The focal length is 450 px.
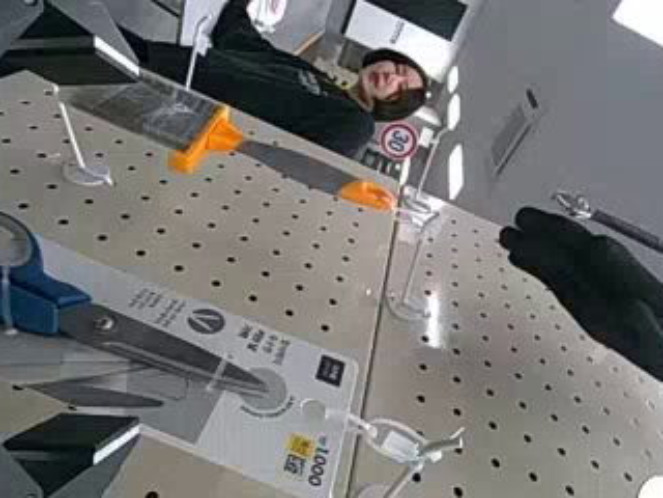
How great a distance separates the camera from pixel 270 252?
1.250 ft

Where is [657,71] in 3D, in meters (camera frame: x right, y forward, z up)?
(1.823, 2.387, 0.992)

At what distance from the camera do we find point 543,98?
332.8cm

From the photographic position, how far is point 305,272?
14.84 inches

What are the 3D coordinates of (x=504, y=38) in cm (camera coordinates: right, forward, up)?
(151.2, 382.1, 184.0)

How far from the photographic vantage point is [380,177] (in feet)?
1.78

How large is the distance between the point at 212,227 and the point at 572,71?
3421mm

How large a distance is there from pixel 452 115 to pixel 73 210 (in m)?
4.77

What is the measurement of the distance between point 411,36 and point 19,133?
4784mm

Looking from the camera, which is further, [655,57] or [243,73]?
[655,57]

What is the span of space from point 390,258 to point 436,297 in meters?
0.06

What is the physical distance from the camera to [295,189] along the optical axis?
0.46 m

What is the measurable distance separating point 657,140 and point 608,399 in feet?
8.75

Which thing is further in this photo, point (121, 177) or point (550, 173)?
point (550, 173)

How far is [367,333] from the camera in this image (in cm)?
35.2

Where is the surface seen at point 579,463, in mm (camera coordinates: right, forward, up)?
(184, 323, -160)

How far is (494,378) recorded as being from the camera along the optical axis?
1.180 ft

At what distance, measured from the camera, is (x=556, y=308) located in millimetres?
465

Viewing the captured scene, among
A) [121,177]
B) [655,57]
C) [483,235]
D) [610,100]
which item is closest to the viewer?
[121,177]

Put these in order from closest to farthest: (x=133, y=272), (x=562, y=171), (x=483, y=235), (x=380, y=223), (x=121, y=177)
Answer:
1. (x=133, y=272)
2. (x=121, y=177)
3. (x=380, y=223)
4. (x=483, y=235)
5. (x=562, y=171)

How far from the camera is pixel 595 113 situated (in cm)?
282.8

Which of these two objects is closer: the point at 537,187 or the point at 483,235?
the point at 483,235

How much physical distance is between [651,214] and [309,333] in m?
2.81
